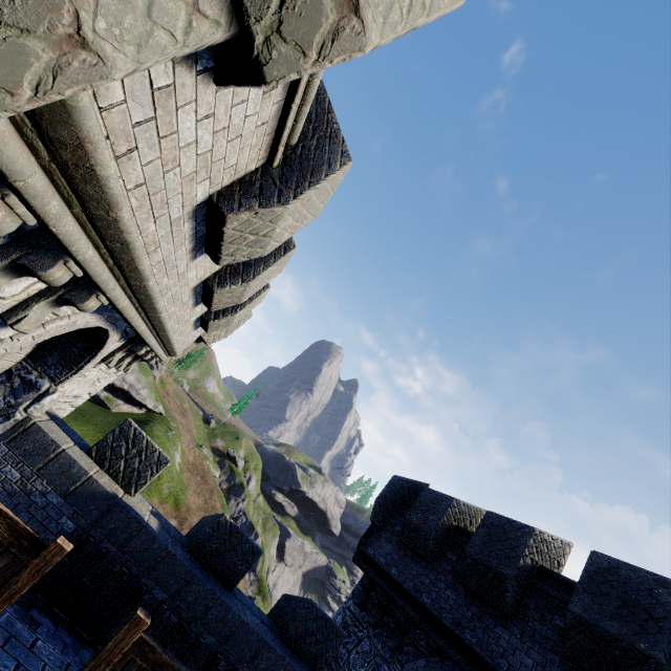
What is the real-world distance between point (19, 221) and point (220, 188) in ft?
5.56

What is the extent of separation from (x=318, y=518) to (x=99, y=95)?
293ft

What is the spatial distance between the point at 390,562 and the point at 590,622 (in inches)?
223

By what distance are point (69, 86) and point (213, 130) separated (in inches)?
49.9

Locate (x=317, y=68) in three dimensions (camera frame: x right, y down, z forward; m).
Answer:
(-0.11, -1.55, 1.95)

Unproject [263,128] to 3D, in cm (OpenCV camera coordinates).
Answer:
(-65, -188, 304)

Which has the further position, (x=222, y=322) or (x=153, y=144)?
(x=222, y=322)

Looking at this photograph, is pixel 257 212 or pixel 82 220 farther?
pixel 257 212

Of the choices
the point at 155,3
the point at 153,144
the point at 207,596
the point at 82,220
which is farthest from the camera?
the point at 207,596

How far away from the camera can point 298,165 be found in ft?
12.5

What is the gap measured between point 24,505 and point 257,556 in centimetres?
459

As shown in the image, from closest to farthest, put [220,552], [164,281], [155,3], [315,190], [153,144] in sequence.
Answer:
[155,3] → [153,144] → [315,190] → [164,281] → [220,552]

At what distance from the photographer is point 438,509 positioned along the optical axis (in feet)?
32.1

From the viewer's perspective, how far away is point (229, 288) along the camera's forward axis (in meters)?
5.84

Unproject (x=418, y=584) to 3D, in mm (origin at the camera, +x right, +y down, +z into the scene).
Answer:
(2211, 6604, 8898)

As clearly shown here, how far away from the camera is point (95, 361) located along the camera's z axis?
258 inches

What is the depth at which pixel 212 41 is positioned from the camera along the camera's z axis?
65.7 inches

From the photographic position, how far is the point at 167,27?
1.51 meters

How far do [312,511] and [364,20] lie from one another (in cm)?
8775

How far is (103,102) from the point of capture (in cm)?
172

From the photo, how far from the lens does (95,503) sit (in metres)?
6.27

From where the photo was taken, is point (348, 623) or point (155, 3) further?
point (348, 623)

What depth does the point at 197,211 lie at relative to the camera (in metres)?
3.45
